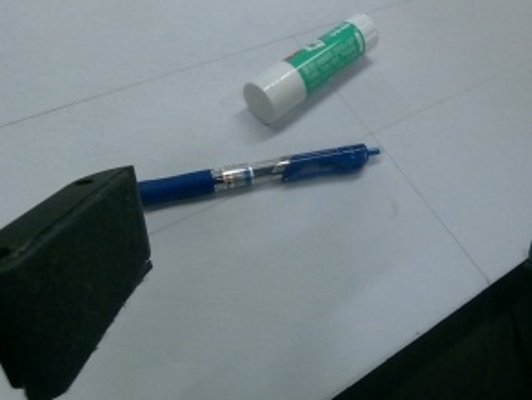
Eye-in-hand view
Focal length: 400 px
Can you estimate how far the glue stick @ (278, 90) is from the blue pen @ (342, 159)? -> Approximately 5.1cm
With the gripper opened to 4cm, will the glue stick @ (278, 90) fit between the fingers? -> Yes
